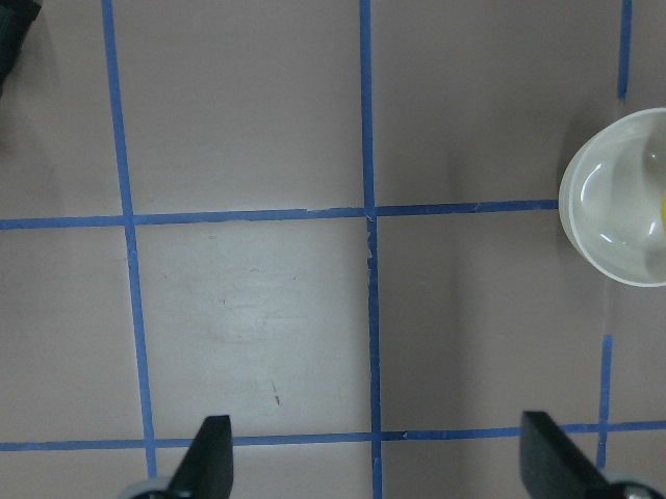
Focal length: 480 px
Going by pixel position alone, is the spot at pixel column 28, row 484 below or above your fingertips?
Below

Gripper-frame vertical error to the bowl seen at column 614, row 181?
9.0 centimetres up

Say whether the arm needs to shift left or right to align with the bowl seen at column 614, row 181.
Right

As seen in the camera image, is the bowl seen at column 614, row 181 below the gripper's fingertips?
No

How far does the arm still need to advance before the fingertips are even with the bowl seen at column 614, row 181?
Approximately 32.7 centimetres

